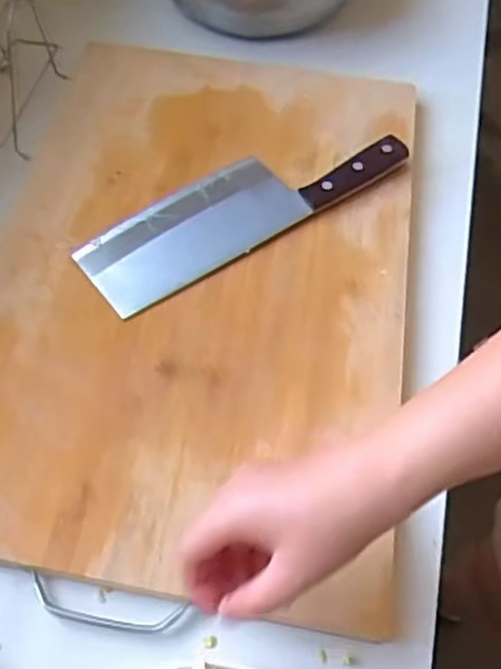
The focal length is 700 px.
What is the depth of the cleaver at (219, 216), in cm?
62.6
